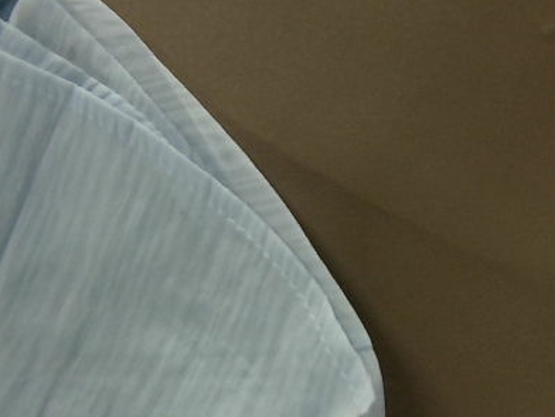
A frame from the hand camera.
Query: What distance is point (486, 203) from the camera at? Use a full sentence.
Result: Along the camera's viewing axis, point (486, 203) is 18.4 centimetres out.
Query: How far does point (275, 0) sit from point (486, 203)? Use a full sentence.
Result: Measured point to point, point (486, 203) and point (275, 0) are 8.5 centimetres apart.
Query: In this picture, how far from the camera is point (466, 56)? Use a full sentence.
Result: From the lens, point (466, 56) is about 18.5 centimetres away.
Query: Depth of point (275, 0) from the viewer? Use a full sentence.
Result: Looking through the camera, point (275, 0) is about 19.3 centimetres away.
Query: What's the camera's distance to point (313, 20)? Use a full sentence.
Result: From the lens, point (313, 20) is about 19.1 centimetres away.
